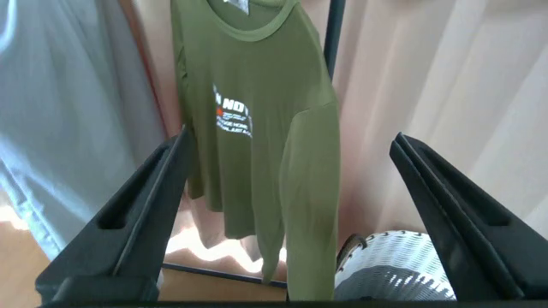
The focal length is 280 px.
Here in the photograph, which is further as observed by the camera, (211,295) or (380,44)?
(211,295)

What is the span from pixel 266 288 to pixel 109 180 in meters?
0.686

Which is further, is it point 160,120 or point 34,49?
point 160,120

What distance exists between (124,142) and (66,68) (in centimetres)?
18.8

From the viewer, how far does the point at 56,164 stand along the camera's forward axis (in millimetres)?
409

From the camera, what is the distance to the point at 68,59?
16.77 inches

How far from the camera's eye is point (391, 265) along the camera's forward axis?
77.8 cm

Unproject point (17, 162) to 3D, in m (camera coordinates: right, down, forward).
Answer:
(-0.336, 0.010, 0.360)

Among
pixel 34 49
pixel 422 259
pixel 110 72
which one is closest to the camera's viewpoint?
pixel 34 49

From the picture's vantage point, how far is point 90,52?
475 mm

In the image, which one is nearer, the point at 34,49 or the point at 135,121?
the point at 34,49

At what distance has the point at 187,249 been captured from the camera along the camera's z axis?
3.457 ft

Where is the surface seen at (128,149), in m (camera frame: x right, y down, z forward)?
(-0.310, -0.012, 0.589)

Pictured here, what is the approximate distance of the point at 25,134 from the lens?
368mm

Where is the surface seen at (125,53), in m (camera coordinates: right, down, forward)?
(-0.310, -0.212, 0.577)

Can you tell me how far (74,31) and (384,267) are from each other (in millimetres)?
890

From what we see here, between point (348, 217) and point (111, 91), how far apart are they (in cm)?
72.7

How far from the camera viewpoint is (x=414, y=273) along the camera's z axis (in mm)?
760

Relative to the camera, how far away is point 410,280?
775mm

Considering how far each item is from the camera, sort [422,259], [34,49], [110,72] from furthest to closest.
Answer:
1. [422,259]
2. [110,72]
3. [34,49]

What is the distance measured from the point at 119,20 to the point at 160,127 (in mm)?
265

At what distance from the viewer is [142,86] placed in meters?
0.632

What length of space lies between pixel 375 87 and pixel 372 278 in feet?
1.814
